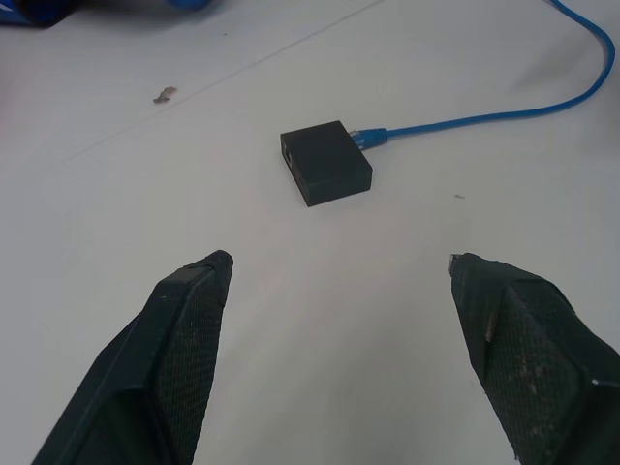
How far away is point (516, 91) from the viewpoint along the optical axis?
310 mm

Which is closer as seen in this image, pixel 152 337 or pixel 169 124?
pixel 152 337

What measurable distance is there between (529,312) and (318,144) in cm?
20.3

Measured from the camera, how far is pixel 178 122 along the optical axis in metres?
0.305

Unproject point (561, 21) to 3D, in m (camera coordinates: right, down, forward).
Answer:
(0.252, -0.213, 0.378)

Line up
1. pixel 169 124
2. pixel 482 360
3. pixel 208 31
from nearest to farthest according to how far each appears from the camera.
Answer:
1. pixel 482 360
2. pixel 169 124
3. pixel 208 31

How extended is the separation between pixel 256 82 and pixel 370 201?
166 mm

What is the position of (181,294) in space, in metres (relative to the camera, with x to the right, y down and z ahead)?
(-0.025, 0.012, 0.074)

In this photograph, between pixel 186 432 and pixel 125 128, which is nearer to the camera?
pixel 186 432

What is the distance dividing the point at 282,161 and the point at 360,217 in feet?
0.244

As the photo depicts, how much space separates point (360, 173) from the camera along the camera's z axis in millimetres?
239

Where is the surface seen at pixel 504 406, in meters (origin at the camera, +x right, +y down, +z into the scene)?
(0.038, 0.034, 0.075)

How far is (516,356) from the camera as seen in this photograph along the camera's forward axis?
0.230ft

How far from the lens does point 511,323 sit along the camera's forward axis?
0.236 feet

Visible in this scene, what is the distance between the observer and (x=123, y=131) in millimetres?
303

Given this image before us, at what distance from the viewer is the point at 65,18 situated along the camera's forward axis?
1.457ft

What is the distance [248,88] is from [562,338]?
1.041 feet

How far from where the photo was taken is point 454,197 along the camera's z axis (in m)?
0.243

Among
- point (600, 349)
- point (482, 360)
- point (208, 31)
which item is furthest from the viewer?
point (208, 31)

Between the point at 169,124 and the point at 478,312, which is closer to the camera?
the point at 478,312

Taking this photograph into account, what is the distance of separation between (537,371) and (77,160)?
31.6 centimetres

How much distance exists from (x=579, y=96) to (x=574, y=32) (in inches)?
4.45

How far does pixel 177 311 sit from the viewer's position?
0.227 ft
